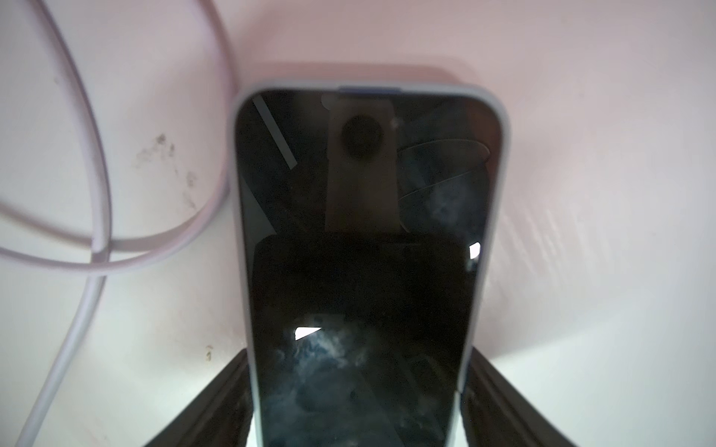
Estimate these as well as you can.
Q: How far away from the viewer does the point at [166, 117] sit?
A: ~77 millimeters
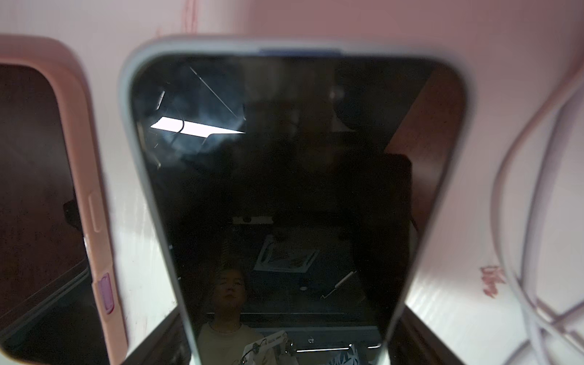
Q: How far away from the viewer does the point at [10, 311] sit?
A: ~130 millimeters
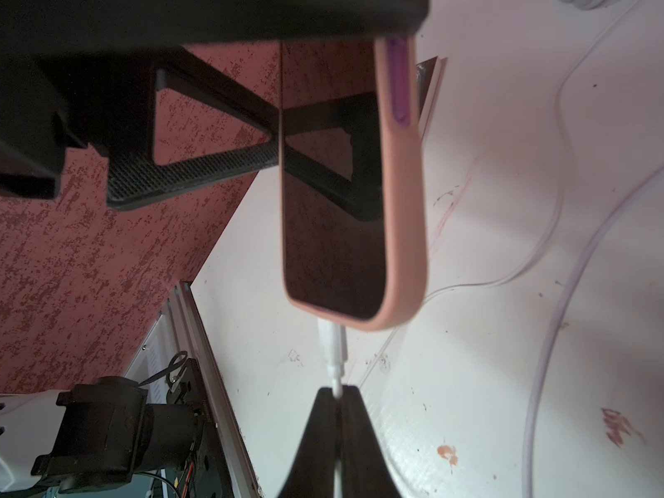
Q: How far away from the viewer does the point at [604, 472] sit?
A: ~142 millimeters
